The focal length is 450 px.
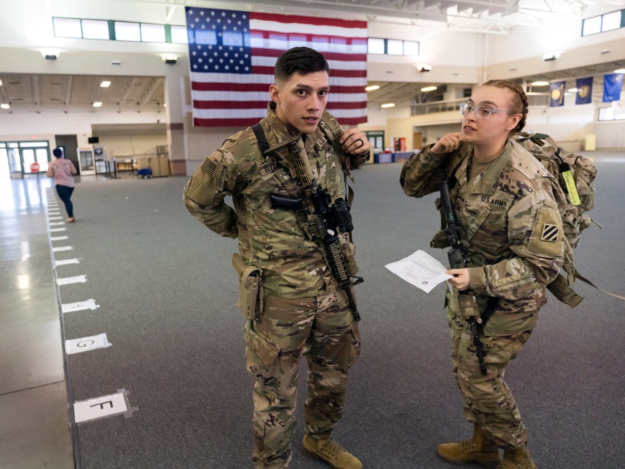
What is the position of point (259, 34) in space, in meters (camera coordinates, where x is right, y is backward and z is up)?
(-2.11, -17.77, 7.89)

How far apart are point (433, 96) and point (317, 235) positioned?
110ft

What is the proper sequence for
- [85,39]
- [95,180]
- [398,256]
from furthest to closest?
[95,180] > [85,39] > [398,256]

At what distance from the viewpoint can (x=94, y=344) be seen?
126 inches

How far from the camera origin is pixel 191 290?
14.2 ft

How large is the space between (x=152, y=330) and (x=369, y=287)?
6.55 ft

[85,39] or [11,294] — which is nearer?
[11,294]

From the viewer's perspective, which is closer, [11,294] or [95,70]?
[11,294]

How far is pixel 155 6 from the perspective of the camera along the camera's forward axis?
18.5 metres

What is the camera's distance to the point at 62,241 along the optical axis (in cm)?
672

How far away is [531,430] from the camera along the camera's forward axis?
223 centimetres

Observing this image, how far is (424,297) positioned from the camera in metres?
4.03

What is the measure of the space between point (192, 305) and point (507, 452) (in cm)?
279

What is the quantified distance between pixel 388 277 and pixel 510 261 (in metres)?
2.99

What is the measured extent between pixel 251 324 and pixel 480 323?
2.93 feet

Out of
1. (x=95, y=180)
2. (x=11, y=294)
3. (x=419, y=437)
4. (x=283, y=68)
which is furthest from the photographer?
(x=95, y=180)

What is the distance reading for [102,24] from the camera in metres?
17.9

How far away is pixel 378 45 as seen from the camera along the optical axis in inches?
904

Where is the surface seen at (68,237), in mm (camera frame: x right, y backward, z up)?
(-3873, -7028, -42)

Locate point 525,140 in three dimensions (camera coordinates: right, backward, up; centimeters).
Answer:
(94, -202, 41)

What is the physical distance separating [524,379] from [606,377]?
0.46 meters

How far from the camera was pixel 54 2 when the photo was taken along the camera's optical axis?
16.8m

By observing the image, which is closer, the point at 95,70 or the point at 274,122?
the point at 274,122
